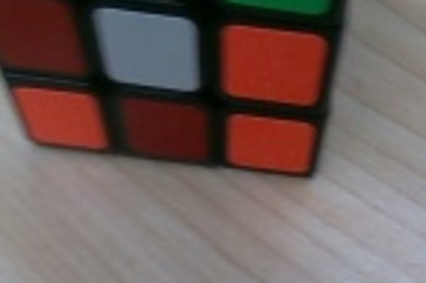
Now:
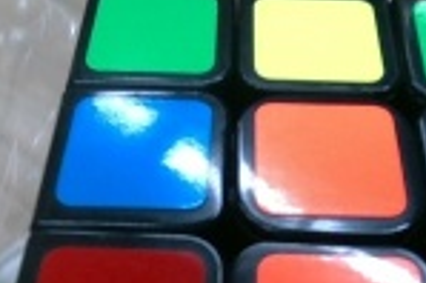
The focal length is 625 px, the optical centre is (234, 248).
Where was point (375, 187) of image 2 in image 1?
out of view
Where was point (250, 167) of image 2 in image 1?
out of view
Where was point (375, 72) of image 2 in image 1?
out of view
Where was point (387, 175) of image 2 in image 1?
out of view
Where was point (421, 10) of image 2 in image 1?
out of view
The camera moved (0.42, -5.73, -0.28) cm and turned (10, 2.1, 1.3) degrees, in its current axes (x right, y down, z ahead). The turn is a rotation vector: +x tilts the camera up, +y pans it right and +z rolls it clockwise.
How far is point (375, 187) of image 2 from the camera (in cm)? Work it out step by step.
Same point in image 1: out of view, so can't triangulate
Depth: about 5.8 cm
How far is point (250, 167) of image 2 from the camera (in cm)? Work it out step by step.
Same point in image 1: out of view, so can't triangulate
Depth: about 5.8 cm
